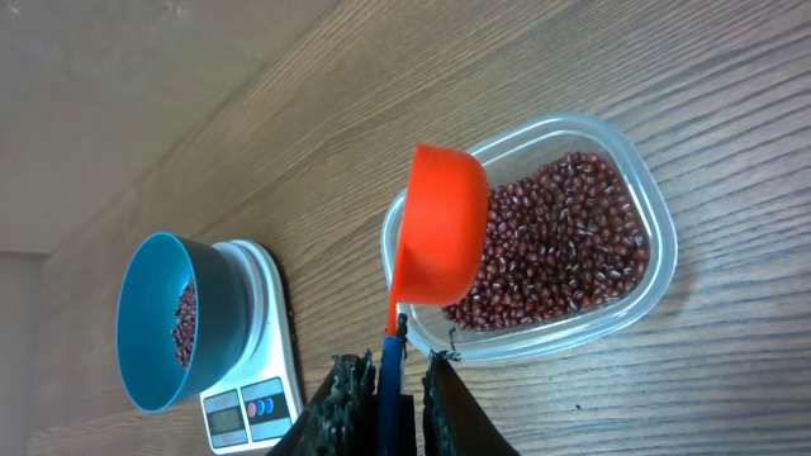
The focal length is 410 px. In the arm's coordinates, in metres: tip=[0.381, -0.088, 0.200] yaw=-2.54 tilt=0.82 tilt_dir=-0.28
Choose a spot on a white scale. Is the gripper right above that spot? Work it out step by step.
White scale: at (251, 403)
Spot straight below the gripper: (558, 333)
Offset right in the picture: about -0.321 m
Offset up in the picture: about -0.090 m
Picture right, in the arm's axes = (cos(yaw), sin(yaw)) = (cos(-2.54), sin(-2.54)) = (-0.824, -0.566)
Picture up, in the arm's axes = (-sin(yaw), cos(yaw)) = (0.566, -0.824)
Move = offset right * picture right + offset up * picture up = -0.321 * (-0.824, -0.566) + (-0.090) * (0.566, -0.824) = (0.214, 0.256) m
New position = tip + move = (0.381, -0.088) + (0.214, 0.256) = (0.595, 0.168) m
Distance to move = sqrt(0.214^2 + 0.256^2) = 0.334 m
Lined up (within 0.02 m)? 0.334 >= 0.02, so no
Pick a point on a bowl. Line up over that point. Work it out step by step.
Bowl: at (172, 260)
Spot straight below the gripper: (558, 333)
Offset right in the picture: about -0.406 m
Offset up in the picture: about 0.057 m
Picture right, in the arm's axes = (cos(yaw), sin(yaw)) = (cos(-2.54), sin(-2.54)) = (-0.824, -0.566)
Picture up, in the arm's axes = (-sin(yaw), cos(yaw)) = (0.566, -0.824)
Move = offset right * picture right + offset up * picture up = -0.406 * (-0.824, -0.566) + 0.057 * (0.566, -0.824) = (0.367, 0.183) m
New position = tip + move = (0.381, -0.088) + (0.367, 0.183) = (0.748, 0.095) m
Distance to move = sqrt(0.367^2 + 0.183^2) = 0.410 m
Lined up before the move (within 0.02 m)? 0.410 >= 0.02, so no
